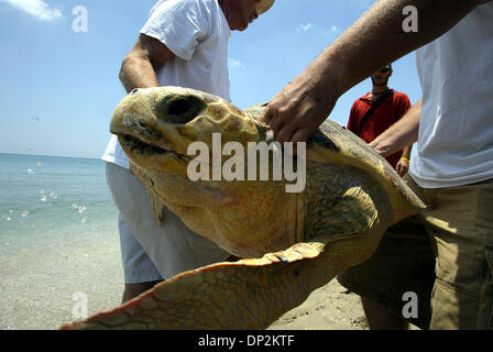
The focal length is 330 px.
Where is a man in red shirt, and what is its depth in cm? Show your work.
Position in the image: (381, 116)
Edges: (373, 74), (401, 175)
Span in pixels = √((401 - 373)² + (175 - 74)²) = 105 px
Real span ≈ 69.6 cm
Distance from the camera = focal length · real span / span in pixels = 330 · 69.6 / 105 = 218.7 cm
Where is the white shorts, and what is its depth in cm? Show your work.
Position in the image: (153, 238)
Edges: (106, 163), (187, 270)
Span in pixels = √((187 - 106)² + (270 - 163)²) = 134 px
Real span ≈ 48.7 cm
Distance from the camera = focal length · real span / span in pixels = 330 · 48.7 / 134 = 119.9 cm
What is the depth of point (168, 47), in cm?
118.2
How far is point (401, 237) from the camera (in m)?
1.029
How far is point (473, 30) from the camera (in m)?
0.777
